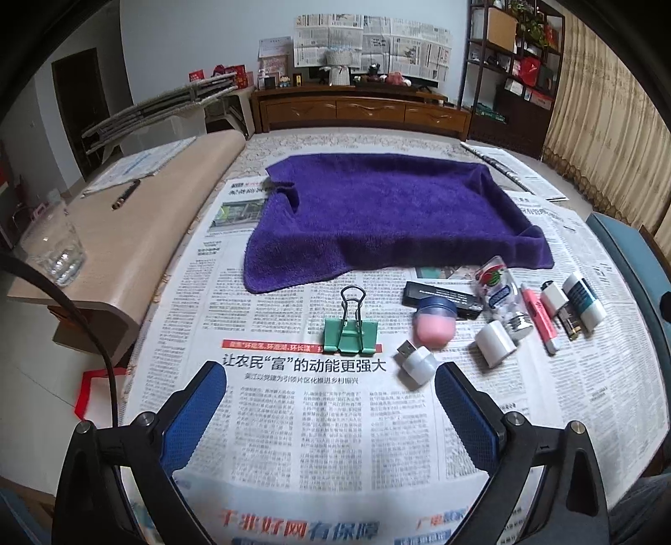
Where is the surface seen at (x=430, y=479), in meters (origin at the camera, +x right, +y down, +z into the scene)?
(0.069, 0.131, 0.135)

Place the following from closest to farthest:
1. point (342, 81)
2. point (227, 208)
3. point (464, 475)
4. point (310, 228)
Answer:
point (464, 475)
point (310, 228)
point (227, 208)
point (342, 81)

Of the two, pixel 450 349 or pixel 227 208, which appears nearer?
pixel 450 349

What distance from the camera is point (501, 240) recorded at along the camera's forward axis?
236 millimetres

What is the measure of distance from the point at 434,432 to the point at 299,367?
0.115 meters

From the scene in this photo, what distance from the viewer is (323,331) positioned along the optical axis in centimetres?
21.3

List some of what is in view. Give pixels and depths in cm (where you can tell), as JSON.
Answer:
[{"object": "pink jar", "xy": [434, 323], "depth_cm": 19.5}, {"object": "clear drinking glass", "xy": [52, 247]}, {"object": "green binder clip", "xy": [350, 331], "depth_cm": 19.7}]

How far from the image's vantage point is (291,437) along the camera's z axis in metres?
0.159

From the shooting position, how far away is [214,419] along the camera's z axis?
0.540ft

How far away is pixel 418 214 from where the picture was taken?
30.9cm

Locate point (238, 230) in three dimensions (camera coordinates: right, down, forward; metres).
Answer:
(-0.115, -0.076, 0.300)

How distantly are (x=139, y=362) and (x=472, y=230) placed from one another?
408 millimetres

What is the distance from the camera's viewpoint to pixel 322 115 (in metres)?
1.714

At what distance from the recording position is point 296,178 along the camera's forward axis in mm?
346

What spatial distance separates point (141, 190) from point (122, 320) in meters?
0.241

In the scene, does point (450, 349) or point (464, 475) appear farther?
point (450, 349)

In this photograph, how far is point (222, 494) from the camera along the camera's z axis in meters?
0.128

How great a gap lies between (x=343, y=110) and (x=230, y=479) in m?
2.210
